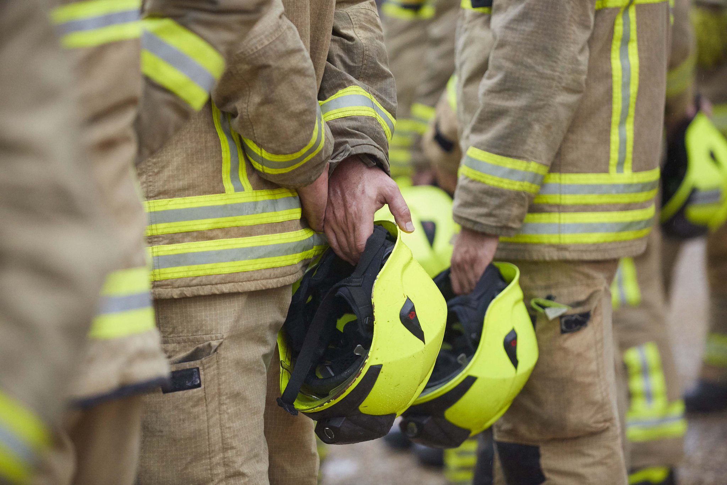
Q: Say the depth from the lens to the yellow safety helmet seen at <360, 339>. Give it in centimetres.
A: About 148.8 centimetres
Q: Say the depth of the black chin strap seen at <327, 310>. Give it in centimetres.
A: About 147.4 centimetres
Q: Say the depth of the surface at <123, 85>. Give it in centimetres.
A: About 107.5 centimetres
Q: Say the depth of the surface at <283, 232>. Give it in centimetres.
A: About 141.2 centimetres
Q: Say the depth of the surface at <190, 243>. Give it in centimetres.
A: About 134.6 centimetres
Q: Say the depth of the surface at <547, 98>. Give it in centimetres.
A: About 163.8 centimetres
